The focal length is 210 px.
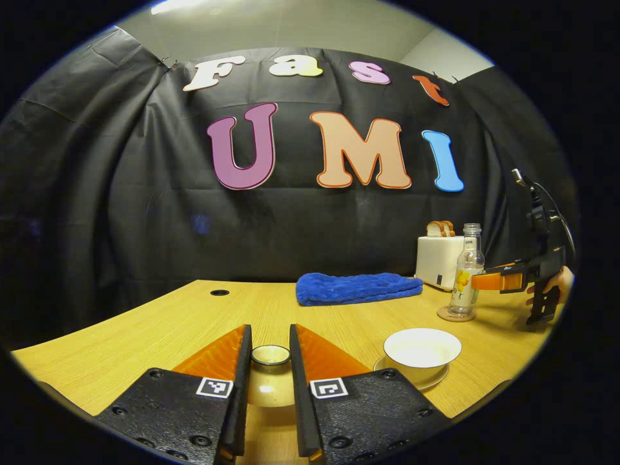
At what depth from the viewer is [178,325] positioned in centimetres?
28.4

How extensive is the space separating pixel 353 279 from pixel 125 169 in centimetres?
83.0

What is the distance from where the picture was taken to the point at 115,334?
7.12 inches

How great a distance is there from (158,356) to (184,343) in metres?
0.055

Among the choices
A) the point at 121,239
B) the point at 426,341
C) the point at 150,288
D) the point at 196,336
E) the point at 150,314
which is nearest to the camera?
the point at 426,341

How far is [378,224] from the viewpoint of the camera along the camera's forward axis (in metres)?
0.684

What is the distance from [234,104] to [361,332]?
0.893m

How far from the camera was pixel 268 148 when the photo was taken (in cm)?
56.7

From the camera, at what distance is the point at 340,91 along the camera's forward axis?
646mm

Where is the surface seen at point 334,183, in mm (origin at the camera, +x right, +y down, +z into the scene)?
(85, -181, 654)

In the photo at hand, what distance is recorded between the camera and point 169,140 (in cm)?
56.1

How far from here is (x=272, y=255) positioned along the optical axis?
0.675 meters

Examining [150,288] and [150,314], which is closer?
[150,314]

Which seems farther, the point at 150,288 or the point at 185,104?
the point at 185,104

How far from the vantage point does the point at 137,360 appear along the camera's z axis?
5.78 inches

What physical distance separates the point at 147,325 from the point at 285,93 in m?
0.917

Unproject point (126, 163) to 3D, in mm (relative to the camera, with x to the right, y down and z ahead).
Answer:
(-557, -257, 419)
